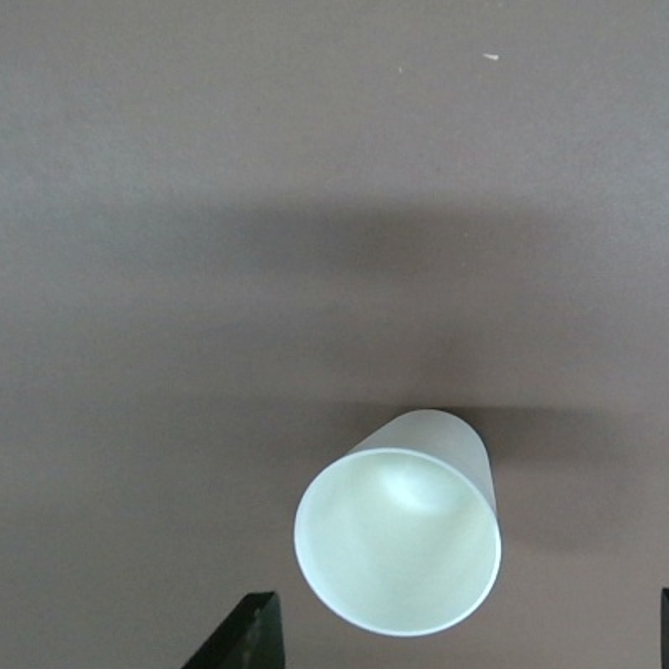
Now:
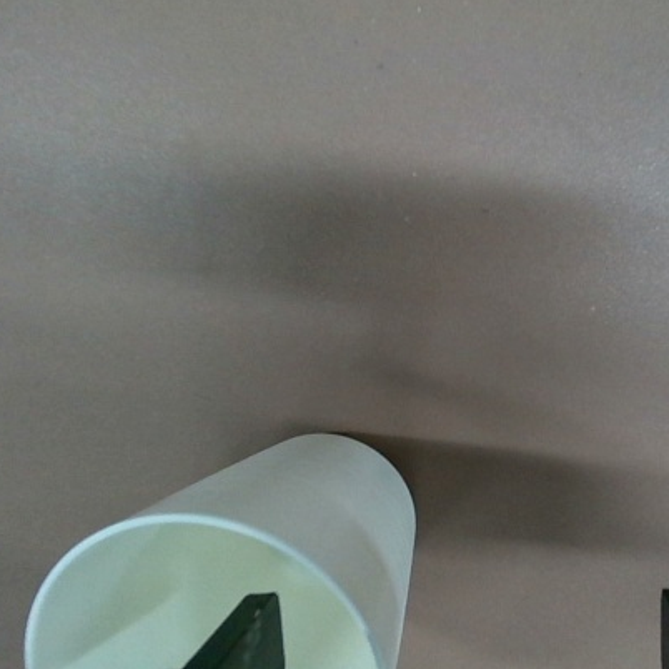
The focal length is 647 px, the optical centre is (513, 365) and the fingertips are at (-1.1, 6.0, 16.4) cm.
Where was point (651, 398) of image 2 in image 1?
[634, 362]
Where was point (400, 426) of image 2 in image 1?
[472, 398]
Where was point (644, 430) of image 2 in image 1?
[632, 384]
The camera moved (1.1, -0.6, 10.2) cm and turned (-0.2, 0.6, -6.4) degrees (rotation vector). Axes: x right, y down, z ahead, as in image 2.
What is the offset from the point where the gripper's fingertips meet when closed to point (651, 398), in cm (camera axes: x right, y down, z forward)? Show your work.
Same point in image 1: (634, 362)
Lens distortion: small
With the camera's turn undone = (634, 362) rotated by (0.2, -0.6, 6.4) degrees = (627, 373)
Parallax in y = 373 - 398 = -25 px
Pixels from centre = 373 - 365 = 8 px
Depth = (focal length · move down - pixels from centre · move ahead) / parallax = (647 · (-0.6) - 8 · 10.2) / (-25) = (-388.2 - 81.6) / (-25) = -469.8 / (-25) = 18.8 cm
Right of the camera = (x - centre x) · depth / focal length = (651 - 513) · 18.8 / 647 = 4.0 cm
Down from the camera = (y - centre y) · depth / focal length = (398 - 365) · 18.8 / 647 = 1.0 cm
Offset = (right, down, depth) - fingertips = (4.0, 1.0, 18.8) - (-1.1, 6.0, 16.4) = (5.1, -5.0, 2.4) cm
Would the fingertips close on that exact spot? no
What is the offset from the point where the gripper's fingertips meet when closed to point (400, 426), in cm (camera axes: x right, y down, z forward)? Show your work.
Same point in image 1: (472, 398)
Lens distortion: small
With the camera's turn undone = (472, 398) rotated by (0.2, -0.6, 6.4) degrees = (462, 391)
Parallax in x = 462 - 400 = 62 px
Pixels from centre = 462 - 513 = -51 px
Depth = (focal length · move right - pixels from centre · move ahead) / parallax = (647 · 1.1 - (-51) · 10.2) / 62 = (711.7 - (-520.2)) / 62 = 1231.9 / 62 = 19.9 cm
Right of the camera = (x - centre x) · depth / focal length = (400 - 513) · 19.9 / 647 = -3.5 cm
Down from the camera = (y - centre y) · depth / focal length = (426 - 365) · 19.9 / 647 = 1.9 cm
Offset = (right, down, depth) - fingertips = (-3.5, 1.9, 19.9) - (-1.1, 6.0, 16.4) = (-2.4, -4.1, 3.5) cm
Would the fingertips close on that exact spot? no
